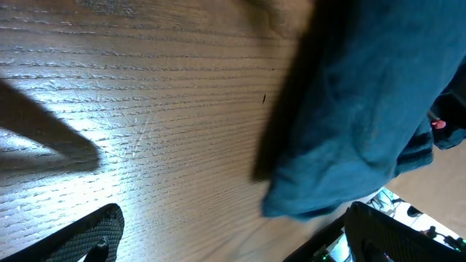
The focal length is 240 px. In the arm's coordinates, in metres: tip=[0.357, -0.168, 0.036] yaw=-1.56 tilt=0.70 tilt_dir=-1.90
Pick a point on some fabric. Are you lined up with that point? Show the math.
Fabric: at (394, 54)
Spot straight below the gripper: (177, 150)
Offset right in the image ≈ 0.109 m
Offset up in the image ≈ 0.041 m
Image right, in the arm's axes = (cos(yaw), sin(yaw)) = (cos(-1.56), sin(-1.56)) = (0.011, -1.000)
Image up, in the arm's axes = (-sin(yaw), cos(yaw)) = (1.000, 0.011)
Move = offset right * image right + offset up * image up = 0.109 * (0.011, -1.000) + 0.041 * (1.000, 0.011) = (0.042, -0.109) m
Target = tip + move = (0.357, -0.168) + (0.042, -0.109) = (0.399, -0.277) m
Length of the move = sqrt(0.042^2 + (-0.109)^2) = 0.117 m
Lined up (within 0.02 m)? 0.117 >= 0.02, so no
